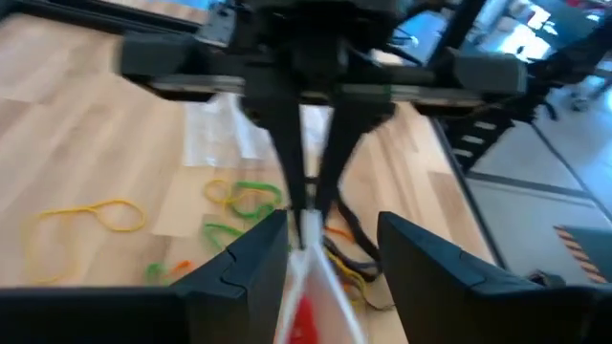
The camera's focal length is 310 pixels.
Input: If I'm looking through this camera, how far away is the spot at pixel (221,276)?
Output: 6.2 cm.
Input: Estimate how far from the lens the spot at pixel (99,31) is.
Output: 52.8 cm.
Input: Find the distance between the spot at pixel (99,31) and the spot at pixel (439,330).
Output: 66.5 cm.
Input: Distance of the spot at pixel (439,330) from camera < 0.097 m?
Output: Yes.
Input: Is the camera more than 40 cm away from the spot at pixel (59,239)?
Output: No.
